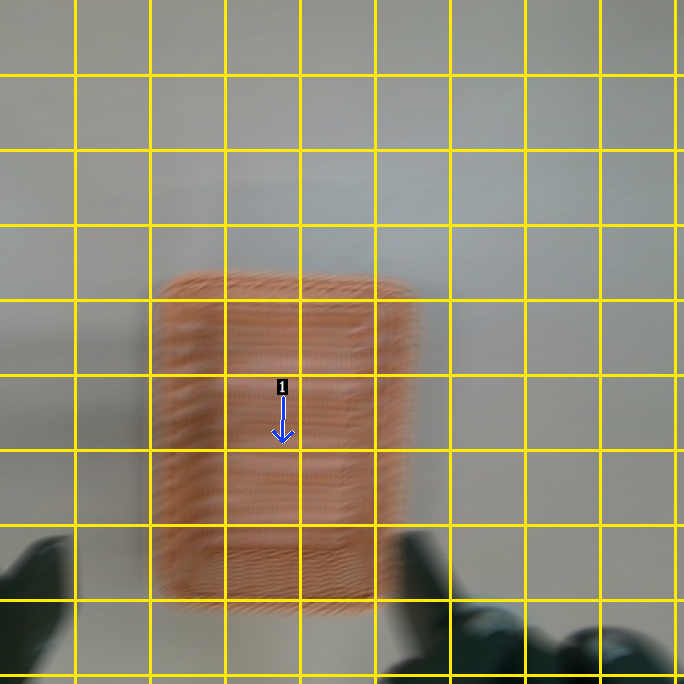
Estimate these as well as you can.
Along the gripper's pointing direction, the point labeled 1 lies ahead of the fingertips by 0.420 meters.
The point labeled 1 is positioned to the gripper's right.
